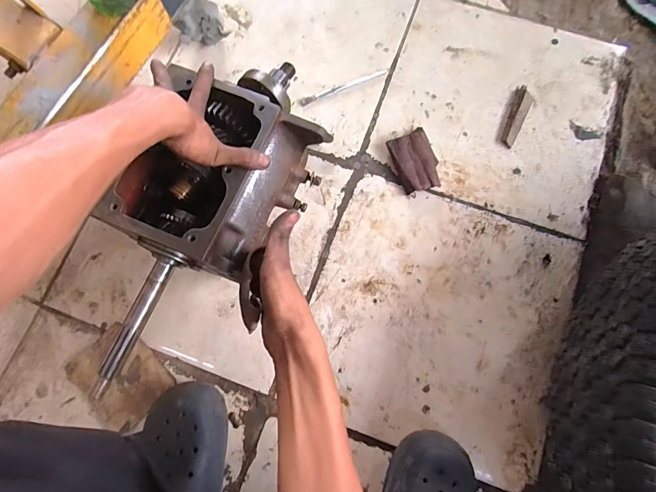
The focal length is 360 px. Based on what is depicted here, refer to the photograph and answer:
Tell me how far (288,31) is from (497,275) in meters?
0.587

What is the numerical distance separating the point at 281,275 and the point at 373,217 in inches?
12.37

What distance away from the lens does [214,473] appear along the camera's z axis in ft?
1.577

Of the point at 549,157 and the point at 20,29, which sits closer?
the point at 20,29

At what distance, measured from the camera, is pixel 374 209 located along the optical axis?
1.991 ft

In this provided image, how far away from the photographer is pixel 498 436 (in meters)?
0.526

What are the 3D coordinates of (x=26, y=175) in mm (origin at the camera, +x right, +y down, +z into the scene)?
(-162, -38, 193)

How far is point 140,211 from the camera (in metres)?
0.494

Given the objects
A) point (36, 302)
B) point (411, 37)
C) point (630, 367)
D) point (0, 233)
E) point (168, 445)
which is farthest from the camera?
point (411, 37)

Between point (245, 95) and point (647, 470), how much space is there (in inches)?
22.19

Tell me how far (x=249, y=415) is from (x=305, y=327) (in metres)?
0.302

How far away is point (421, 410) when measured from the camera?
1.744 feet

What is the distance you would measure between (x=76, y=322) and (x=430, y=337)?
55.9 centimetres

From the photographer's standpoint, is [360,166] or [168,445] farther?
[360,166]

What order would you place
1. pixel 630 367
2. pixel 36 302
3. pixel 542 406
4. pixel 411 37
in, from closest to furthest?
1. pixel 630 367
2. pixel 542 406
3. pixel 36 302
4. pixel 411 37

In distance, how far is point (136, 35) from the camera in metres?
0.522

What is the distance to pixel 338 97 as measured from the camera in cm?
65.5

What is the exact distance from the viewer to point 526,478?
51.2cm

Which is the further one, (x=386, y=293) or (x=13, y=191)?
(x=386, y=293)

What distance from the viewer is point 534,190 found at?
1.988ft

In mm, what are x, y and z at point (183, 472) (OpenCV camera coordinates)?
(-186, 290, 460)

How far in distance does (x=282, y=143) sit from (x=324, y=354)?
0.260 m

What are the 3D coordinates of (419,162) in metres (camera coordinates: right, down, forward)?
(0.153, -0.140, 0.600)
